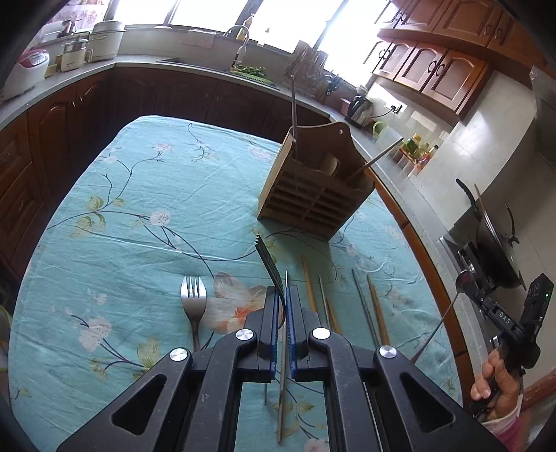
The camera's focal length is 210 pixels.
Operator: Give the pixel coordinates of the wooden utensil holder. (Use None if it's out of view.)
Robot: (313, 198)
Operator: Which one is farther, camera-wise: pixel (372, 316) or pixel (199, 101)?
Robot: pixel (199, 101)
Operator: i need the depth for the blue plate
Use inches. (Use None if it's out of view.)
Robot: None
